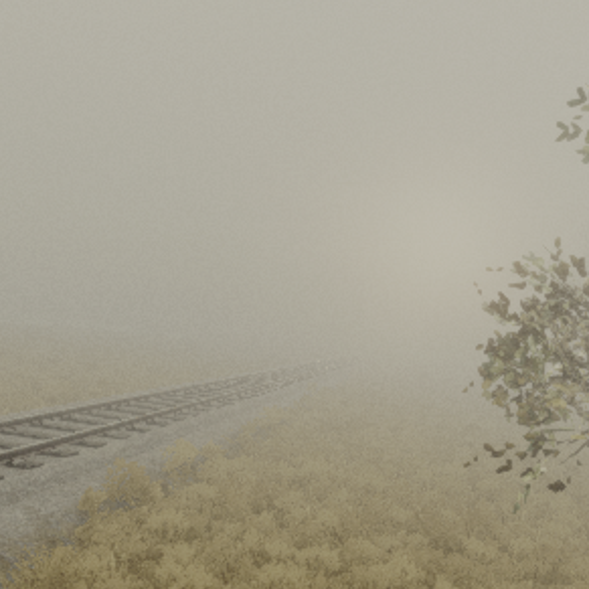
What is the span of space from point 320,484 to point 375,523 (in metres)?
2.50

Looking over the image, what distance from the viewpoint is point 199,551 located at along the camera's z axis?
9677 millimetres

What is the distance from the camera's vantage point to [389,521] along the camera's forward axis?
1169cm

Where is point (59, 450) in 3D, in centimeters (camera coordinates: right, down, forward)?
(-423, 297, 1291)

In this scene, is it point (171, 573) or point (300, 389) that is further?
point (300, 389)

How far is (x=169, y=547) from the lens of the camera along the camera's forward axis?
9146mm

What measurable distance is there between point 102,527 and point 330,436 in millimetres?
11391

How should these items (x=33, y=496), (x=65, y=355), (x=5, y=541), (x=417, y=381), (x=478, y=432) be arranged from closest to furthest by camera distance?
(x=5, y=541), (x=33, y=496), (x=478, y=432), (x=65, y=355), (x=417, y=381)

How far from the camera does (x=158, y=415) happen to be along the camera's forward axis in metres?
17.7

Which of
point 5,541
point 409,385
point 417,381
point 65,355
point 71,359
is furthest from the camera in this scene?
point 417,381

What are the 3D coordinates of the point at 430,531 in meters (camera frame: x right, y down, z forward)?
(2.41, 4.20, 10.92)

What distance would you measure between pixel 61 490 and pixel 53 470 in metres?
0.77

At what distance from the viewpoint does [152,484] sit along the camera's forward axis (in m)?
11.5

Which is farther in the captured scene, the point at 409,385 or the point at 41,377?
the point at 409,385

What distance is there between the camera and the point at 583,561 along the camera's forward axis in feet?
32.2

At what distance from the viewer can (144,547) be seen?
30.4ft

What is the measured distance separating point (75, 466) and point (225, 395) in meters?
10.9

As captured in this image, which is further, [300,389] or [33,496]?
[300,389]

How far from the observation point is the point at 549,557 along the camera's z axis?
32.4 feet

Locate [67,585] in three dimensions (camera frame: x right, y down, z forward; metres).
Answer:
(-2.56, 3.43, 7.95)

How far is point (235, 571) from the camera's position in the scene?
347 inches

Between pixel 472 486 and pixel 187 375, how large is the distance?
17.6 metres
